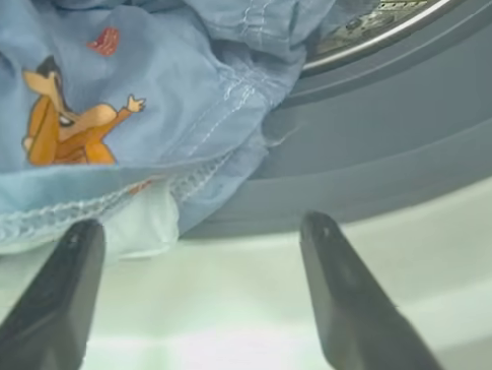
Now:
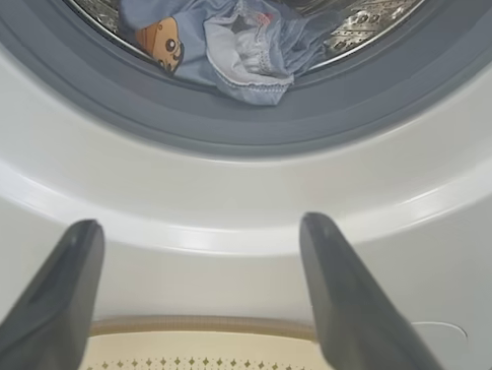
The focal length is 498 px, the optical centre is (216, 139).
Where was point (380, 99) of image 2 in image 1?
[458, 141]
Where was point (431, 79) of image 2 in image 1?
out of view
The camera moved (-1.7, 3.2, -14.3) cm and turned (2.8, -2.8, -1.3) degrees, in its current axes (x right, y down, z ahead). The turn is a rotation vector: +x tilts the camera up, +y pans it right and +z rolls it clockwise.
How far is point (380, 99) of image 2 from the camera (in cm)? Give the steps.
In image 1: (458, 141)
Lens distortion: small
Corrected for the turn = (458, 141) rotated by (-2.8, 2.8, 1.3) degrees = (489, 172)
Disparity in x = 489 - 380 = 109 px
Pixels from centre = 489 - 216 = 273 px
Depth = (focal length × move right - pixels from centre × move ahead) / disparity = (498 × (-1.7) - 273 × (-14.3)) / 109 = (-846.6 - (-3903.9)) / 109 = 3057.3 / 109 = 28.0 cm
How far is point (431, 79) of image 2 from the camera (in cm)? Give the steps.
In image 1: out of view, so can't triangulate
Estimated depth ≈ 27.3 cm
